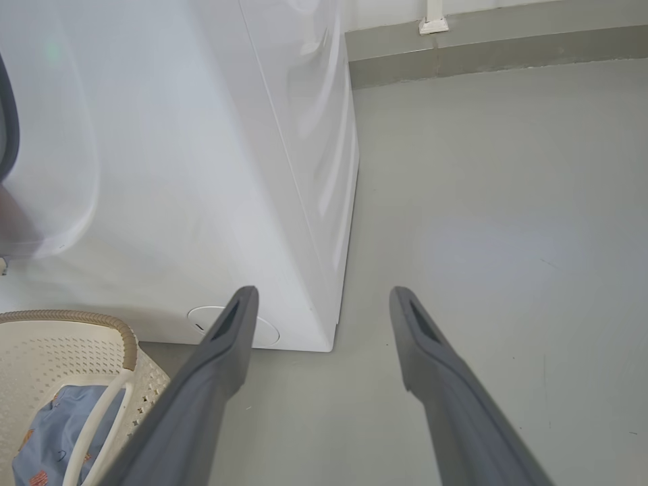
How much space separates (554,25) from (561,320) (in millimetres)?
718

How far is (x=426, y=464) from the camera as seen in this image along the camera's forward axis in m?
0.325

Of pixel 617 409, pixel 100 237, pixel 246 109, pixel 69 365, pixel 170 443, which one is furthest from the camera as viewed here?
pixel 69 365

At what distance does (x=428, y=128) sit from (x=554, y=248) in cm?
35.4

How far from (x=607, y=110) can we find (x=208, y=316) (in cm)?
77.9

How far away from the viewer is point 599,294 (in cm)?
39.9

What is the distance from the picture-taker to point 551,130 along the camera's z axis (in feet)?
1.995

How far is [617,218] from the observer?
461mm

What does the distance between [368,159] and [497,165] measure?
0.230m

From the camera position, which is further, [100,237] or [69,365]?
[69,365]

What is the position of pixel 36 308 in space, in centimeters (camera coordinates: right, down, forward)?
(-38.6, 8.9, 42.0)

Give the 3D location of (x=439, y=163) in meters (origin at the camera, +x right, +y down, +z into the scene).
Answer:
(0.212, -0.147, 0.612)

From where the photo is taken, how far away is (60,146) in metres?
0.221

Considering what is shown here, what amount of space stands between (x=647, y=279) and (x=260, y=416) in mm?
497

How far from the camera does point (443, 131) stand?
2.197 ft

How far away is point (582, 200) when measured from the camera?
49.3 centimetres

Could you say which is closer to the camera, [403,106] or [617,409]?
[617,409]

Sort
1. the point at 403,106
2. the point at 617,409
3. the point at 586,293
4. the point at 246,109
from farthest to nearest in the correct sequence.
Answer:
the point at 403,106
the point at 586,293
the point at 617,409
the point at 246,109

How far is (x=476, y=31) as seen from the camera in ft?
2.587

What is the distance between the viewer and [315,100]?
1.059ft

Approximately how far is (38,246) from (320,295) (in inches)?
11.25

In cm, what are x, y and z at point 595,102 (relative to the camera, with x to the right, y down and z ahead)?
(52.8, -27.4, 63.5)

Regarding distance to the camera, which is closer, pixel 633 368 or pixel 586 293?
pixel 633 368
